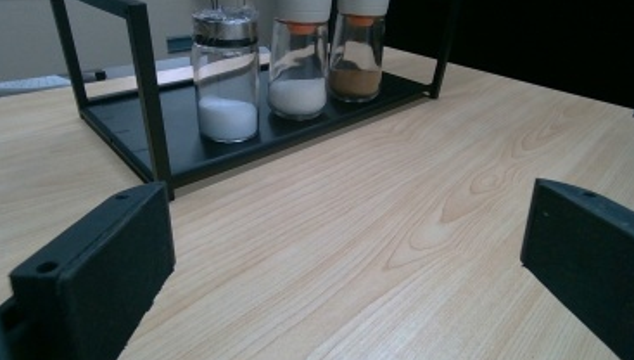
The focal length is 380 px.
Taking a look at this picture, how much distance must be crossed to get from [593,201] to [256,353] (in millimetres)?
158

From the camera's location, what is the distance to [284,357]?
0.18m

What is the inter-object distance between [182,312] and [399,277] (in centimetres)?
12.8

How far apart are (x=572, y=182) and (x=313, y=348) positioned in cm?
30.3

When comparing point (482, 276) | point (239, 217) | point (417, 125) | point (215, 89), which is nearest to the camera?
point (482, 276)

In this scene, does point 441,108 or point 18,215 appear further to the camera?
point 441,108

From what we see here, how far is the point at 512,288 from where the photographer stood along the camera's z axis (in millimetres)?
233

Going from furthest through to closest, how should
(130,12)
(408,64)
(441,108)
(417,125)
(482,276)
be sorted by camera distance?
1. (408,64)
2. (441,108)
3. (417,125)
4. (482,276)
5. (130,12)

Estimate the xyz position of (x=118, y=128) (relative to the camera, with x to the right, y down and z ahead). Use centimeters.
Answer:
(-19.5, -5.0, 36.1)

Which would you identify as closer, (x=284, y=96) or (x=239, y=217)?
(x=239, y=217)

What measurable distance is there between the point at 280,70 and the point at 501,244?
0.851 feet

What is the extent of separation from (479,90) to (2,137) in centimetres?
60.7

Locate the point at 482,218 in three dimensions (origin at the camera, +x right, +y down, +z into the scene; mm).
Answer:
(128, 30, 294)

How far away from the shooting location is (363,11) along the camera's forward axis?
1.316ft

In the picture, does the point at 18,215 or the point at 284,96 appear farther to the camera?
the point at 284,96

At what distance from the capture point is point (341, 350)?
0.619 ft

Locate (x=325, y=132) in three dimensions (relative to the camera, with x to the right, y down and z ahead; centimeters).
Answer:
(0.9, -5.1, 39.9)

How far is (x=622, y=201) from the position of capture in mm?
330

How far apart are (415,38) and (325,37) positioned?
83.7 cm

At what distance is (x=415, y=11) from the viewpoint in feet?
3.60

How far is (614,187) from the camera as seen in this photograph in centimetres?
35.1

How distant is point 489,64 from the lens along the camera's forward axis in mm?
1000

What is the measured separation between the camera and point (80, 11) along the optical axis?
134.1 cm
